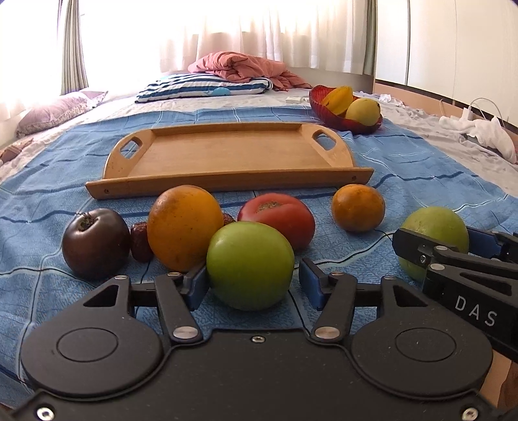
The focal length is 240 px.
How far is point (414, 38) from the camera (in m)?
0.978
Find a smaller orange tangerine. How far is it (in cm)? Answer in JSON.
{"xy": [358, 207], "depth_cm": 20.2}
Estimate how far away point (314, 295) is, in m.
0.103
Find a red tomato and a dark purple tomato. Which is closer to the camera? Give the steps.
Red tomato: at (278, 217), depth ≈ 18.9 cm
Dark purple tomato: at (95, 243), depth ≈ 15.1 cm
Comparison: 15.1 < 18.9
Closer to the camera: dark purple tomato
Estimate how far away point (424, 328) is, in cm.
5.2
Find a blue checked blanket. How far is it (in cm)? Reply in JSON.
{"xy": [405, 168], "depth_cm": 36.5}
